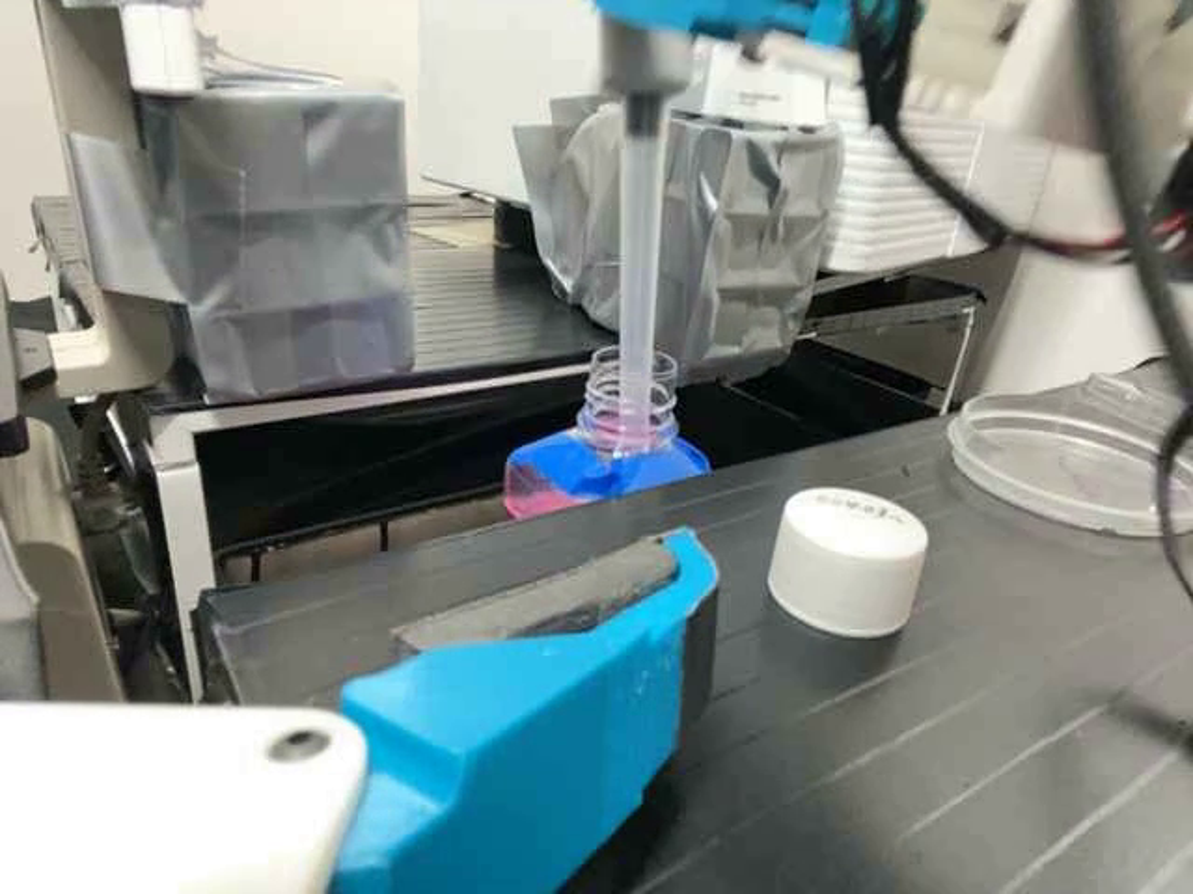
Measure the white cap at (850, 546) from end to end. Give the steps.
True span: about 4.2 cm
Endpoints: (829, 632), (864, 495)
Apparent span = sqrt((864 - 829)^2 + (632 - 495)^2) = 141 px
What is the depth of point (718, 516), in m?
0.273
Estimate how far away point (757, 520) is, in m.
0.273
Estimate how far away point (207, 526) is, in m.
0.332
